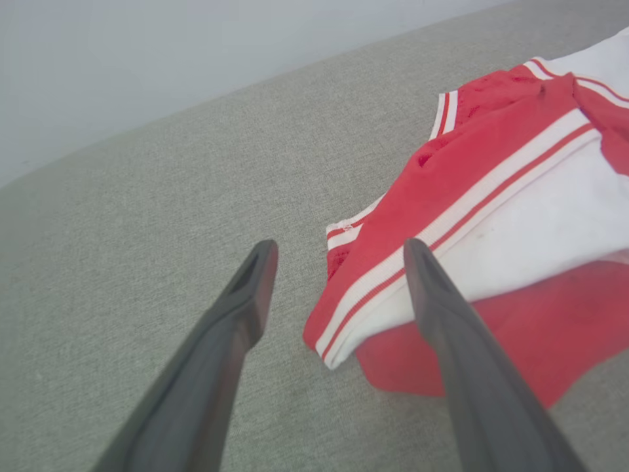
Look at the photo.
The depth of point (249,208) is 238mm.
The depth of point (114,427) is 178mm.
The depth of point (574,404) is 134mm.
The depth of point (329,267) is 181mm.
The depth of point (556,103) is 137mm.
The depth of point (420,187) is 148mm.
